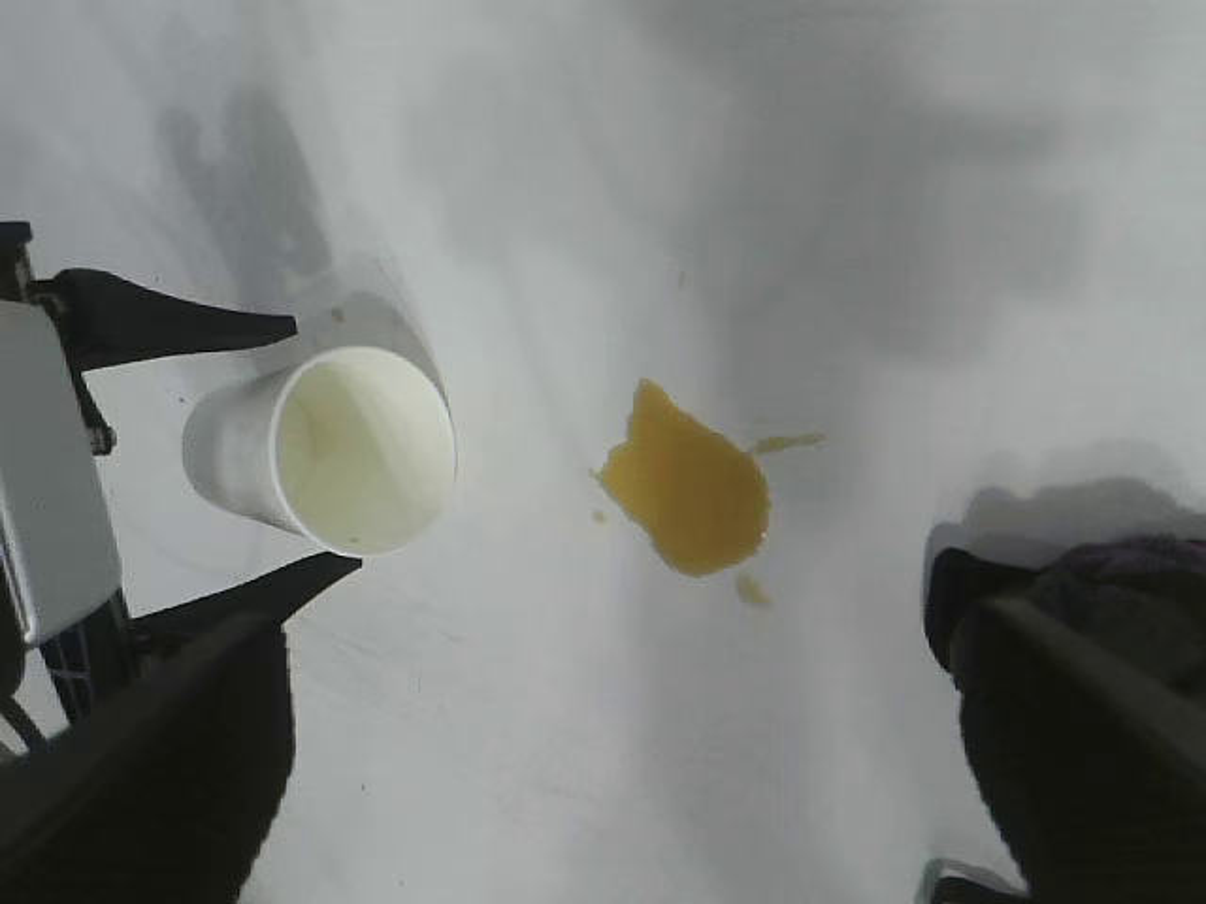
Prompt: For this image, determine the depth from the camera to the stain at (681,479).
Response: 11.4 inches

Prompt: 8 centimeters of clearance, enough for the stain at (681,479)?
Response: yes

